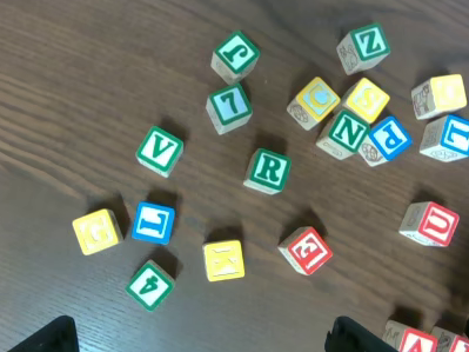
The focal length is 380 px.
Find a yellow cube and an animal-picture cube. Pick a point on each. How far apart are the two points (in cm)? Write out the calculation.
Yellow cube: at (225, 263), depth ≈ 31.4 cm
Animal-picture cube: at (449, 139), depth ≈ 33.1 cm
Offset in the image plane ≈ 22.4 cm
Depth offset = 33.1 − 31.4 = 1.7 cm
Total distance = √(offset in the image plane² + depth offset²) = √(22.4² + 1.7²) = 22.5 cm
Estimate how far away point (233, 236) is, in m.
0.346
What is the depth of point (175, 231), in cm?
34.4
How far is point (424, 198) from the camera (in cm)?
35.8
